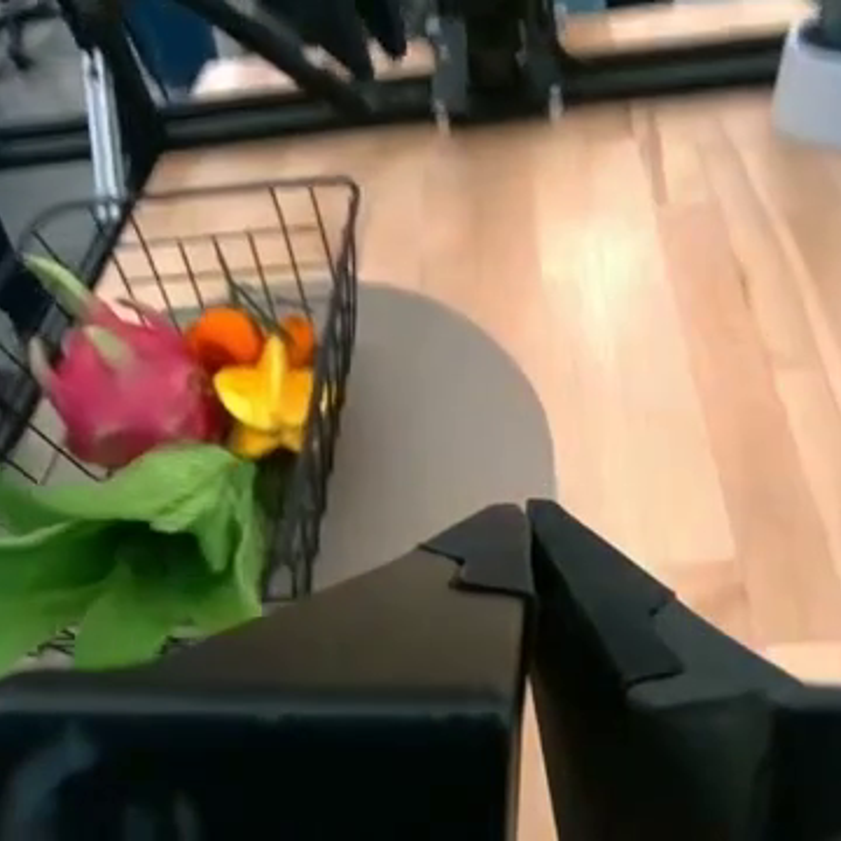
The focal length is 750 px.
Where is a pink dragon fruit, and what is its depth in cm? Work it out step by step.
Pixel: (131, 395)
Opposite edges: (42, 388), (173, 325)
Size in the image = √((173 − 42)² + (388 − 325)²) = 145 px
Physical size ≈ 8.3 cm
Depth = focal length × physical size / size in the image = 750 × 8.3 / 145 = 42.9 cm
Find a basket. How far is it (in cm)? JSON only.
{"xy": [251, 244], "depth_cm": 64.9}
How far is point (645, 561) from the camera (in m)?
0.409
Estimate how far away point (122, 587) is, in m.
0.235
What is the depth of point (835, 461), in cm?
43.2
